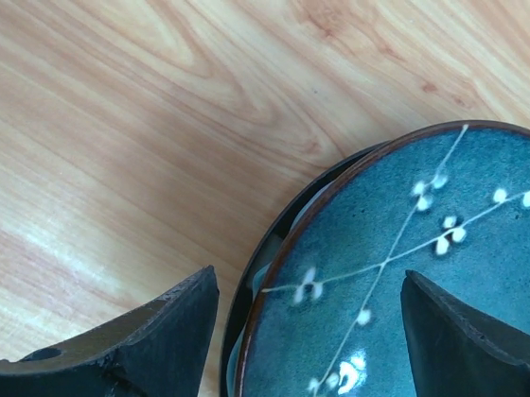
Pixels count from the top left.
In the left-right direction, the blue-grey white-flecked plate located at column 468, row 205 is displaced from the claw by 2.8 inches right.
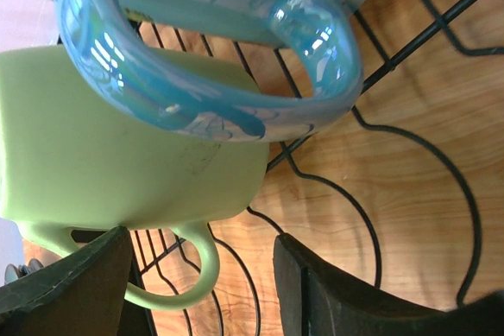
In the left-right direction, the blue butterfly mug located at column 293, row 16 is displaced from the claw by 1.2 inches right.
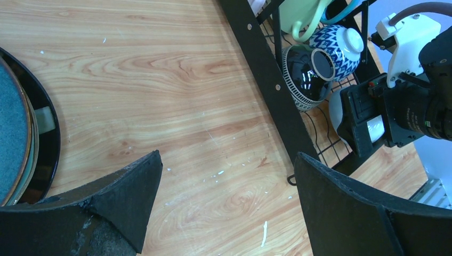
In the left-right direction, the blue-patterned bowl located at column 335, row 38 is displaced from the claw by 7.6 inches right.
